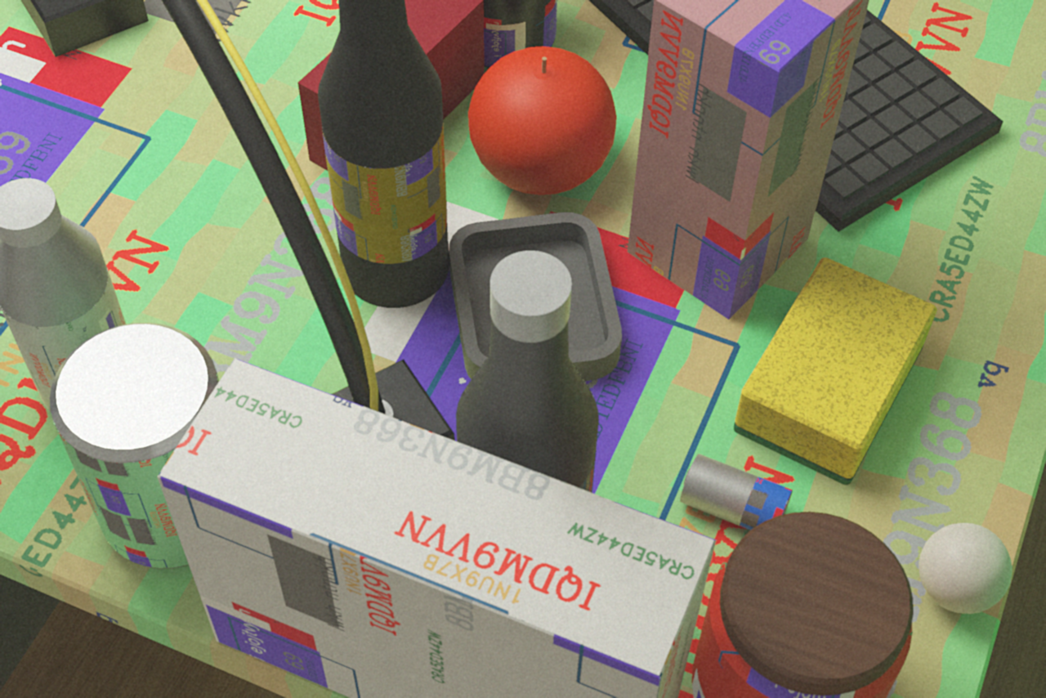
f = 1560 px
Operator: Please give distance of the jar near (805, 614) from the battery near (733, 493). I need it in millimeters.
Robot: 127 millimetres.
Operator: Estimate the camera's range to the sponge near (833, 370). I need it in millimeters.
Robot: 788 millimetres.
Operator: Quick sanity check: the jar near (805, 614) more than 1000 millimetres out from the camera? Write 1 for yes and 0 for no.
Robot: 0
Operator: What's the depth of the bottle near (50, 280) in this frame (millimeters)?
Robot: 722 millimetres.
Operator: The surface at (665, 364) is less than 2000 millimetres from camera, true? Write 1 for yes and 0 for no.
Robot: 1
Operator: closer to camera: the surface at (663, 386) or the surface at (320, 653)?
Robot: The surface at (320, 653).
